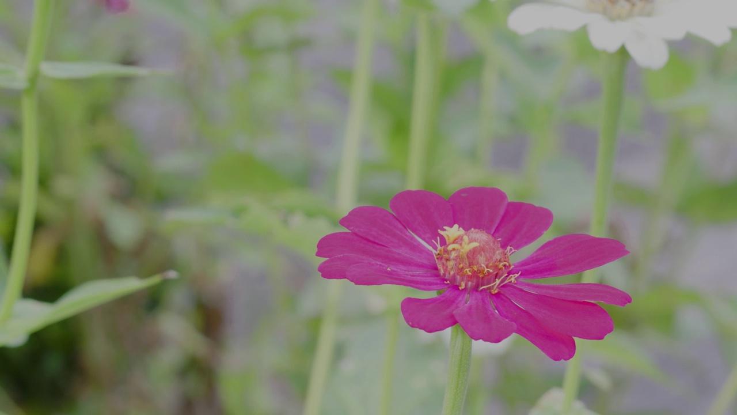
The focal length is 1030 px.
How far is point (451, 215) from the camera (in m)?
0.218
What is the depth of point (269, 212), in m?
0.269
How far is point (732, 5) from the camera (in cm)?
22.8
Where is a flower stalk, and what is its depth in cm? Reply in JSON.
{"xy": [600, 184], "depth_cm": 22.9}
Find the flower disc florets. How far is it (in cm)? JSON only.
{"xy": [473, 260], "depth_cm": 20.1}
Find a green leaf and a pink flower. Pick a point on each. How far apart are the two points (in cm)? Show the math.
Green leaf: at (92, 70), depth ≈ 23.7 cm
Pink flower: at (478, 267), depth ≈ 20.2 cm
Gap across the image ≈ 9.5 cm
Depth gap = 23.7 − 20.2 = 3.5 cm
Total distance = √(gap across the image² + depth gap²) = √(9.5² + 3.5²) = 10.1 cm
